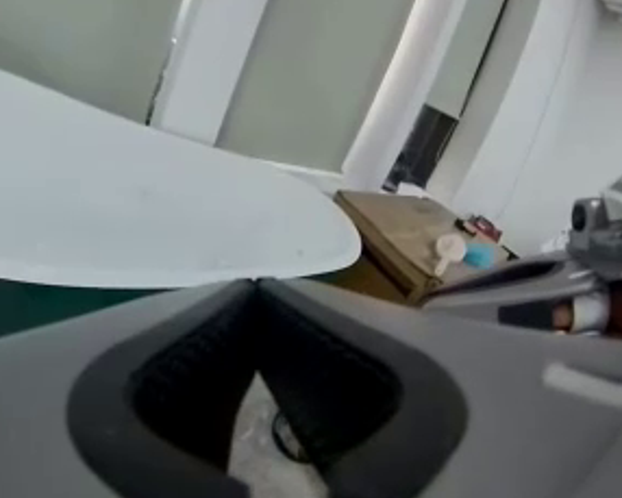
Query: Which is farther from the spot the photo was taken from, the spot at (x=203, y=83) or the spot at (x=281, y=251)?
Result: the spot at (x=281, y=251)
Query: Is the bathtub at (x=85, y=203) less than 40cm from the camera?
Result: no
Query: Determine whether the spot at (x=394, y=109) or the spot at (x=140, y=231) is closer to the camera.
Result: the spot at (x=140, y=231)
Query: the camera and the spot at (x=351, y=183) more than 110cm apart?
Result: yes
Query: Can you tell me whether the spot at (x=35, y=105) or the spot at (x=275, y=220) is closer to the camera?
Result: the spot at (x=35, y=105)
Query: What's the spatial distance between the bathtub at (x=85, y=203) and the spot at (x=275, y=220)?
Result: approx. 61.1cm
